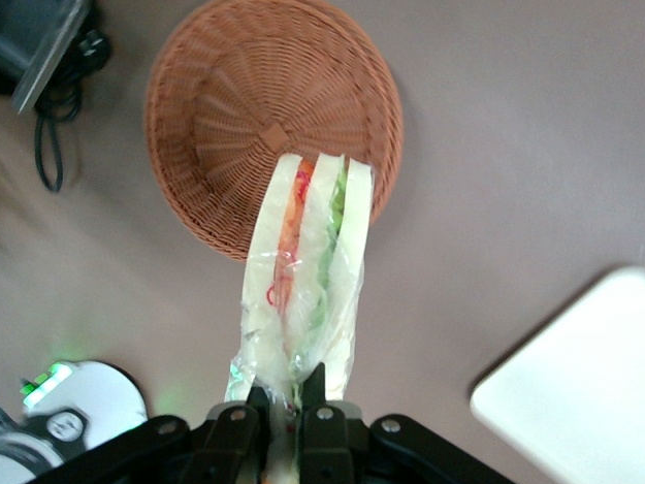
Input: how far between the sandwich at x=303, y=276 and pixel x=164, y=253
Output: 47.8 centimeters
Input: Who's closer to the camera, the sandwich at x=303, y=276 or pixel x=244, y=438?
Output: pixel x=244, y=438
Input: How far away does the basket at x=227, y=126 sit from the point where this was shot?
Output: 48.2 centimeters
